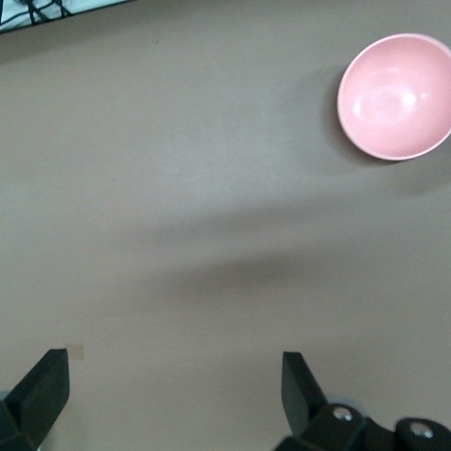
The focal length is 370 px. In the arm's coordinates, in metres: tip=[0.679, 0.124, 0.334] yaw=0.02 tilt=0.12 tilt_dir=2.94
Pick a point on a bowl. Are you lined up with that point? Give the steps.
Bowl: pixel (403, 86)
Going straight down, the gripper lands at: (220, 248)
Gap right in the image ≈ 0.222 m
Gap up in the image ≈ 0.198 m
Image right, in the arm's axes = (cos(yaw), sin(yaw)) = (cos(0.02), sin(0.02)) = (1.000, 0.020)
Image up, in the arm's axes = (-sin(yaw), cos(yaw)) = (-0.020, 1.000)
Move = gap right × image right + gap up × image up = 0.222 × (1.000, 0.020) + 0.198 × (-0.020, 1.000) = (0.218, 0.202) m
Goal = tip + move = (0.679, 0.124) + (0.218, 0.202) = (0.897, 0.326) m
Distance to move = √(0.218² + 0.202²) = 0.297 m
Lined up (within 0.02 m)? 0.297 ≥ 0.02, so no
